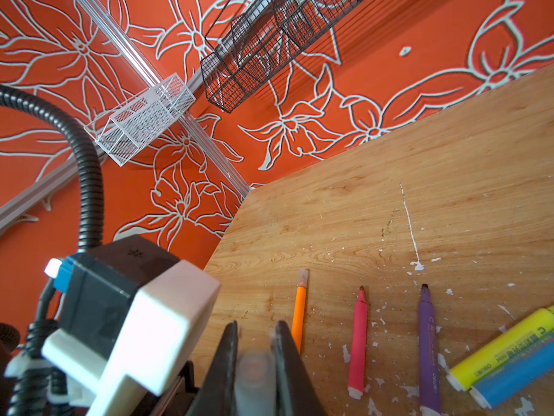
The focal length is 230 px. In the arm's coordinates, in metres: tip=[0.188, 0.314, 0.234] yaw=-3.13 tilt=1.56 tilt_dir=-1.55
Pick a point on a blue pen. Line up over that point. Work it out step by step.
Blue pen: pixel (528, 360)
Going straight down, the gripper lands at: (254, 334)
Error right in the image ≈ 0.100 m
Error up in the image ≈ 0.046 m, ignoring height (the point only appears below the landing spot because of the viewpoint)
Image right, in the arm's axes = (cos(yaw), sin(yaw)) = (cos(-3.13), sin(-3.13)) = (-1.000, -0.012)
Image up, in the arm's axes = (-sin(yaw), cos(yaw)) = (0.012, -1.000)
Move = error right · image right + error up · image up = 0.100 · (-1.000, -0.012) + 0.046 · (0.012, -1.000) = (-0.099, -0.047) m
Goal = tip + move = (0.188, 0.314) + (-0.099, -0.047) = (0.089, 0.267) m
Length of the move = √((-0.099)² + (-0.047)²) = 0.110 m
Lined up to begin with (within 0.02 m)? 0.110 ≥ 0.02, so no
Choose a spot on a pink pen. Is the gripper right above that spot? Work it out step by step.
Pink pen: pixel (357, 363)
Going straight down, the gripper lands at: (254, 334)
Error right in the image ≈ -0.031 m, ignoring height (the point only appears right of the landing spot because of the viewpoint)
Error up in the image ≈ 0.092 m, ignoring height (the point only appears below the landing spot because of the viewpoint)
Image right, in the arm's axes = (cos(yaw), sin(yaw)) = (cos(-3.13), sin(-3.13)) = (-1.000, -0.012)
Image up, in the arm's axes = (-sin(yaw), cos(yaw)) = (0.012, -1.000)
Move = error right · image right + error up · image up = -0.031 · (-1.000, -0.012) + 0.092 · (0.012, -1.000) = (0.032, -0.092) m
Goal = tip + move = (0.188, 0.314) + (0.032, -0.092) = (0.220, 0.222) m
Length of the move = √(0.032² + (-0.092)²) = 0.097 m
Lined up (within 0.02 m)? 0.097 ≥ 0.02, so no
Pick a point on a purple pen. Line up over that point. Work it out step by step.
Purple pen: pixel (429, 370)
Going straight down, the gripper lands at: (254, 334)
Error right in the image ≈ 0.032 m
Error up in the image ≈ 0.063 m, ignoring height (the point only appears below the landing spot because of the viewpoint)
Image right, in the arm's axes = (cos(yaw), sin(yaw)) = (cos(-3.13), sin(-3.13)) = (-1.000, -0.012)
Image up, in the arm's axes = (-sin(yaw), cos(yaw)) = (0.012, -1.000)
Move = error right · image right + error up · image up = 0.032 · (-1.000, -0.012) + 0.063 · (0.012, -1.000) = (-0.031, -0.063) m
Goal = tip + move = (0.188, 0.314) + (-0.031, -0.063) = (0.157, 0.251) m
Length of the move = √((-0.031)² + (-0.063)²) = 0.070 m
Lined up to begin with (within 0.02 m)? 0.070 ≥ 0.02, so no
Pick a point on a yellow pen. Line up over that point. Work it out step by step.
Yellow pen: pixel (526, 332)
Going straight down, the gripper lands at: (254, 334)
Error right in the image ≈ 0.114 m
Error up in the image ≈ 0.062 m
Image right, in the arm's axes = (cos(yaw), sin(yaw)) = (cos(-3.13), sin(-3.13)) = (-1.000, -0.012)
Image up, in the arm's axes = (-sin(yaw), cos(yaw)) = (0.012, -1.000)
Move = error right · image right + error up · image up = 0.114 · (-1.000, -0.012) + 0.062 · (0.012, -1.000) = (-0.113, -0.063) m
Goal = tip + move = (0.188, 0.314) + (-0.113, -0.063) = (0.075, 0.251) m
Length of the move = √((-0.113)² + (-0.063)²) = 0.129 m
Lined up to begin with (within 0.02 m)? 0.129 ≥ 0.02, so no
